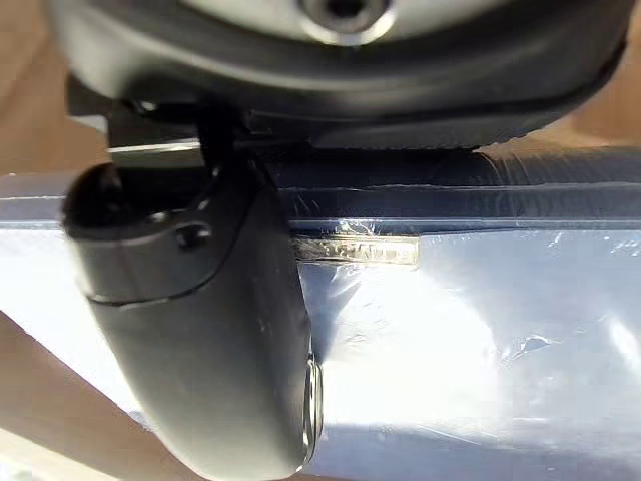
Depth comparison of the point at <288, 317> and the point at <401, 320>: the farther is the point at <401, 320>.
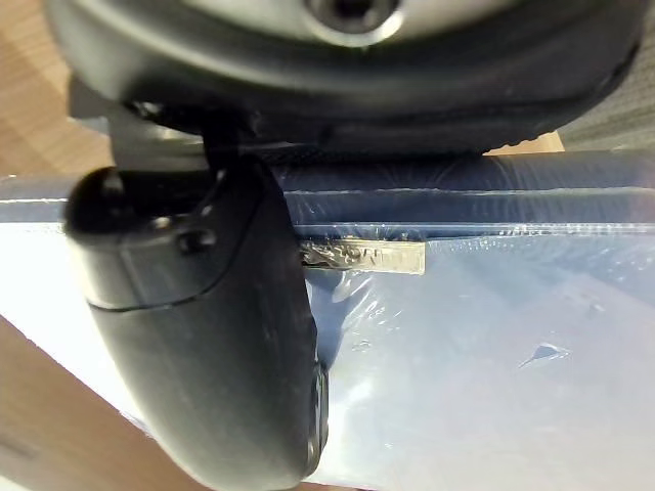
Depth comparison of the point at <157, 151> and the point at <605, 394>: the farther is the point at <605, 394>.
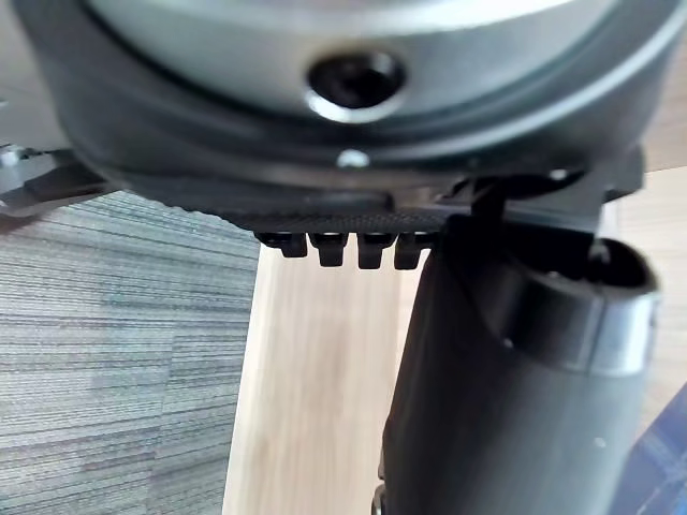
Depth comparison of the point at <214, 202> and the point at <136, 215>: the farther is the point at <136, 215>.
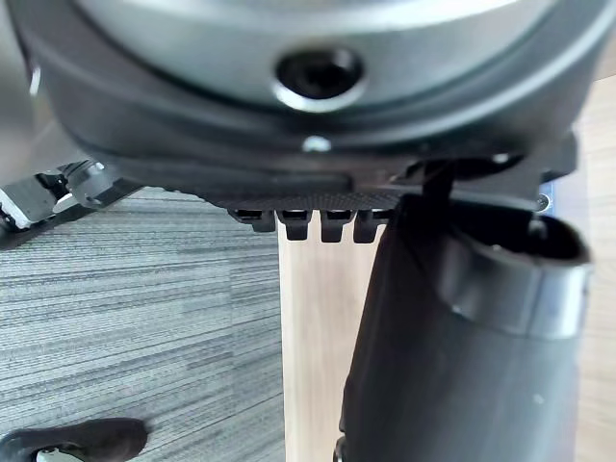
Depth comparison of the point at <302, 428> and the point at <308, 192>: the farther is the point at <302, 428>.
